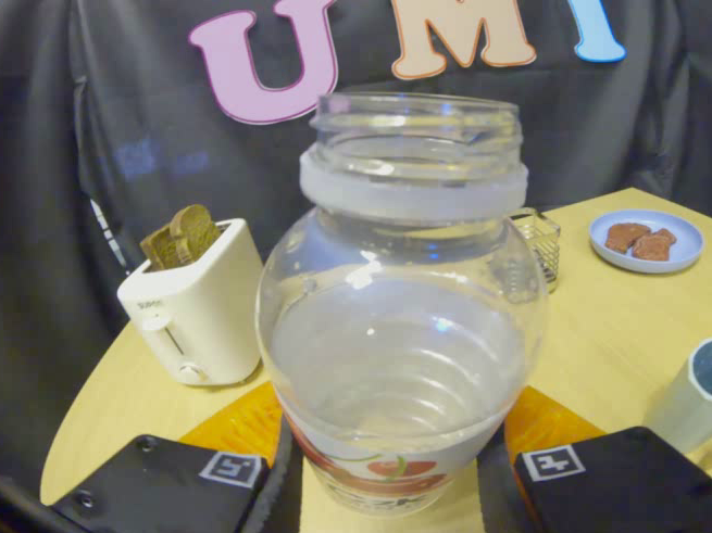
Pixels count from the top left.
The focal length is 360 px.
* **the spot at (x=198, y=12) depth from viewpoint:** 18.9 in
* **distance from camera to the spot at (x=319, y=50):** 21.6 in
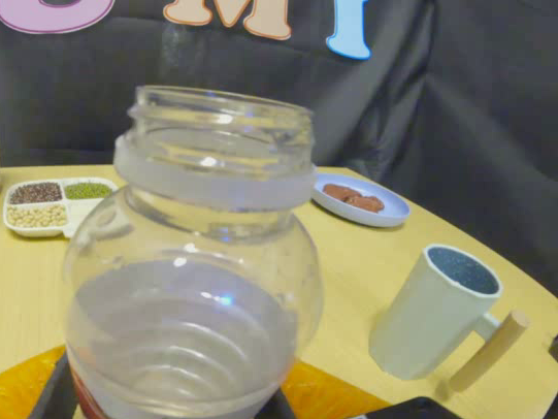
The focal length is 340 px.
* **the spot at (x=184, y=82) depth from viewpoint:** 26.3 in
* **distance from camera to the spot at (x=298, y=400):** 3.9 in
